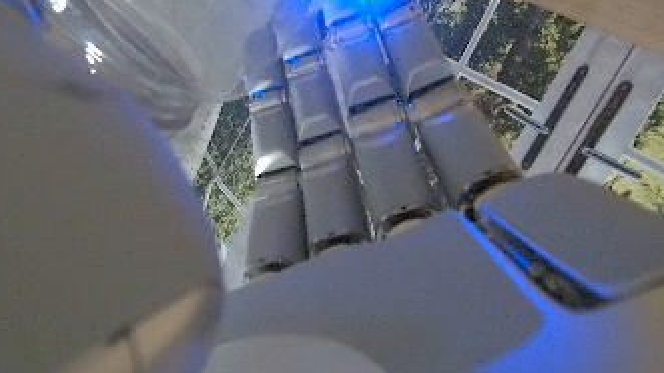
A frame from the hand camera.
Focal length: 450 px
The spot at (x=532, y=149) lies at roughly 20.6 in from the camera.
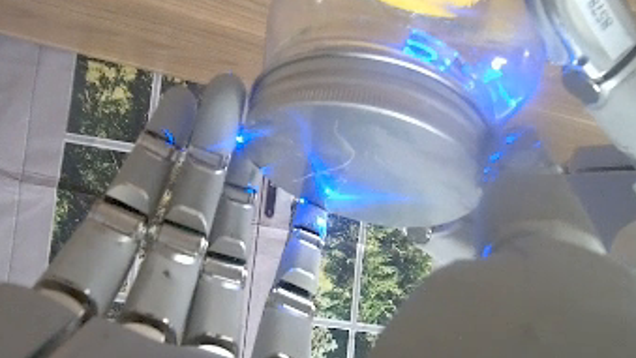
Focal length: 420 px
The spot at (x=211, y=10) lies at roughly 14.1 in from the camera.
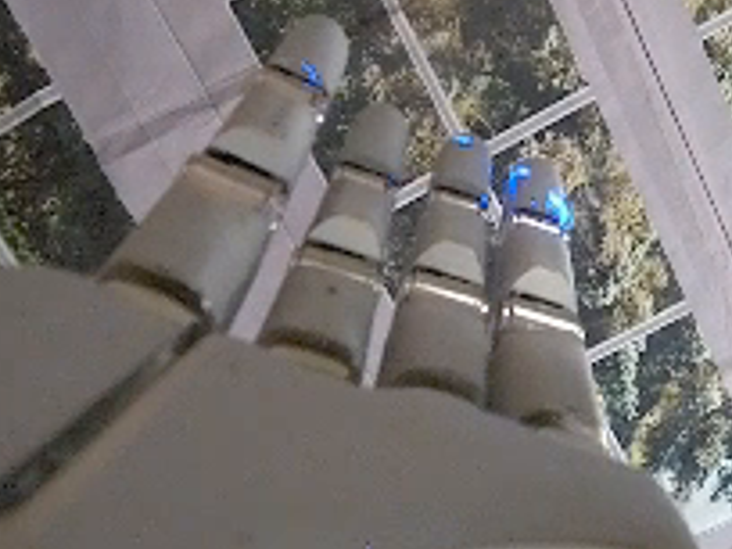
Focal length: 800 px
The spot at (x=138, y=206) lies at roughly 28.4 in from the camera.
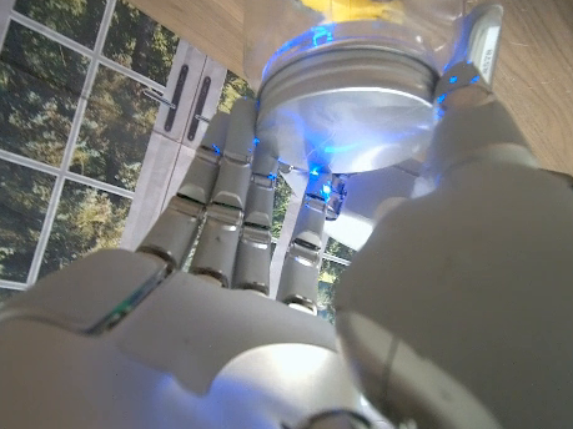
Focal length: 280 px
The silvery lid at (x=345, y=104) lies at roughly 4.3 in from the camera.
